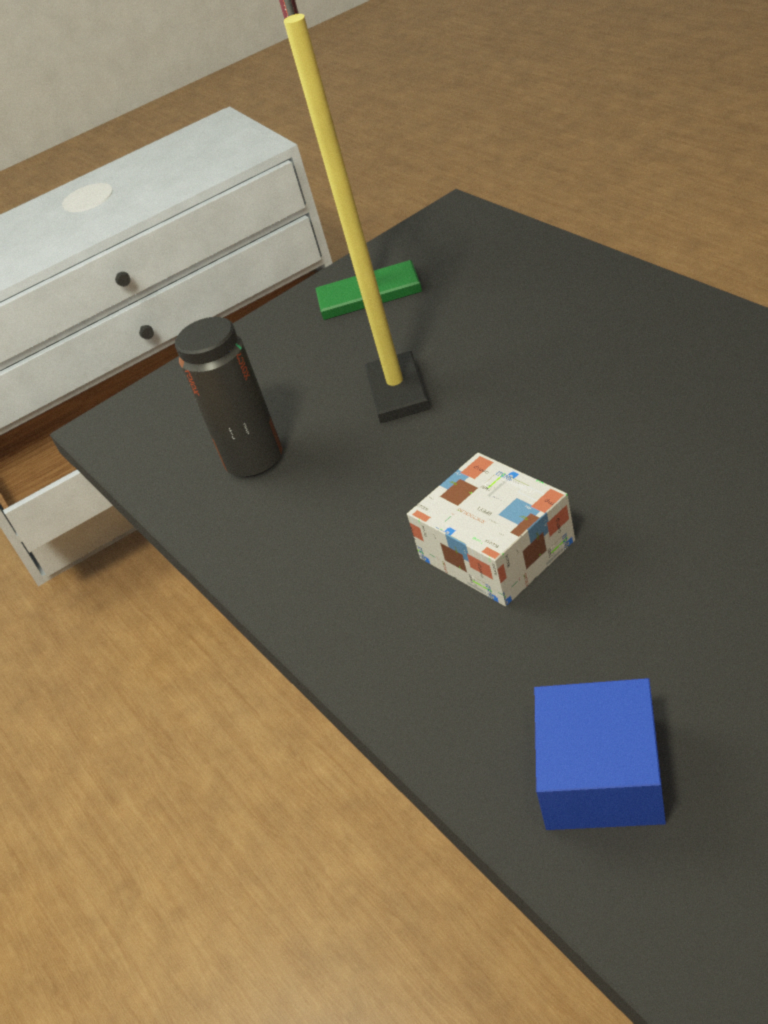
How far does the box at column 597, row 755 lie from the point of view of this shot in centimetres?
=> Looking through the camera, the box at column 597, row 755 is about 74 cm away.
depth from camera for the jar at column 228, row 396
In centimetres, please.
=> Judging by eye, the jar at column 228, row 396 is 104 cm from the camera.
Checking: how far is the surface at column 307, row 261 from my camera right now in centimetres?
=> From where the picture was taken, the surface at column 307, row 261 is about 227 cm away.
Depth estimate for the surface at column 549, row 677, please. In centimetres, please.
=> The camera is separated from the surface at column 549, row 677 by 85 cm.
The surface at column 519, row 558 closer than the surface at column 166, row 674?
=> Yes.
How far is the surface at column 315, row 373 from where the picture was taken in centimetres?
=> Relative to the camera, the surface at column 315, row 373 sits at a depth of 121 cm.
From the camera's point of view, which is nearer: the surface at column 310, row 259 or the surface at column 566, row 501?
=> Between the surface at column 310, row 259 and the surface at column 566, row 501, the one more in the foreground is the surface at column 566, row 501.
